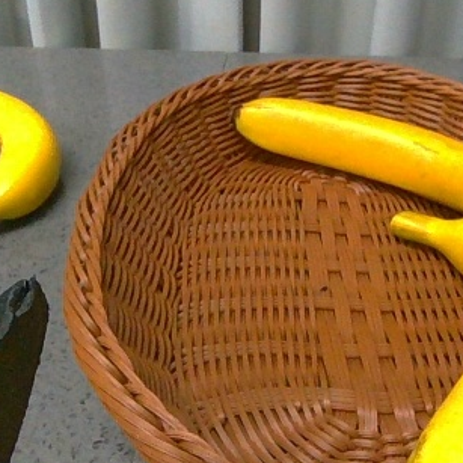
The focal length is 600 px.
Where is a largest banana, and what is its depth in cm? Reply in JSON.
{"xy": [398, 154], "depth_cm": 36.2}
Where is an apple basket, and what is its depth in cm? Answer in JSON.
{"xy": [272, 344], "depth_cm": 27.9}
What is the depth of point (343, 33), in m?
0.657
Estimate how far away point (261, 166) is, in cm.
41.2
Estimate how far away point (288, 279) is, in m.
0.318
